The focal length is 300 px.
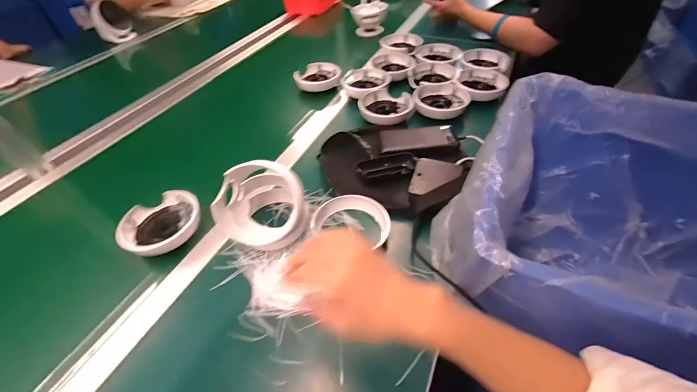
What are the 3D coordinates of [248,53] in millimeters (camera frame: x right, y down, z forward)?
(-379, -539, 1138)

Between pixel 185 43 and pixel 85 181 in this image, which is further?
pixel 185 43

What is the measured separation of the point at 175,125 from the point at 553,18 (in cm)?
156.7

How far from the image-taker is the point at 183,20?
136.0 centimetres

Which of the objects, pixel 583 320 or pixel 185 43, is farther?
pixel 185 43

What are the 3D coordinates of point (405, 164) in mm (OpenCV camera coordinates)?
(106, -59, 558)

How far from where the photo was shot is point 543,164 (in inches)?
24.43

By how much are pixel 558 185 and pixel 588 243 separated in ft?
0.405

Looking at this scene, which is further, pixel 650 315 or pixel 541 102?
pixel 541 102

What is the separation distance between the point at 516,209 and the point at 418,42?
71.1 cm

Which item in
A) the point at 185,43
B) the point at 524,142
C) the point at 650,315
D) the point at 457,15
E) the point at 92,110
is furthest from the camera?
the point at 185,43

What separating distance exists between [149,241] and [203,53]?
1.632 meters

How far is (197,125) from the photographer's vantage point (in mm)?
1163

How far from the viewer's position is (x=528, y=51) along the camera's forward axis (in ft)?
2.903

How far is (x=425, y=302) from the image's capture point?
23.5 cm

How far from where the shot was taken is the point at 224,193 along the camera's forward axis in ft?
1.429

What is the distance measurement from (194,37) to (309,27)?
851 millimetres

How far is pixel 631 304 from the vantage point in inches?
10.66

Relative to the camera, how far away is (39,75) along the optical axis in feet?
3.168

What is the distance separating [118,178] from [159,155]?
150 mm

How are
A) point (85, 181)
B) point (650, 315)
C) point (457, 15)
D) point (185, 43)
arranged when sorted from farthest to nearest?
point (185, 43) > point (457, 15) > point (85, 181) > point (650, 315)

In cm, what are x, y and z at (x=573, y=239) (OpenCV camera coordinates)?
(44.2, 8.7, 59.3)

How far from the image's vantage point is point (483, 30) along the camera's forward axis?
96.5 centimetres
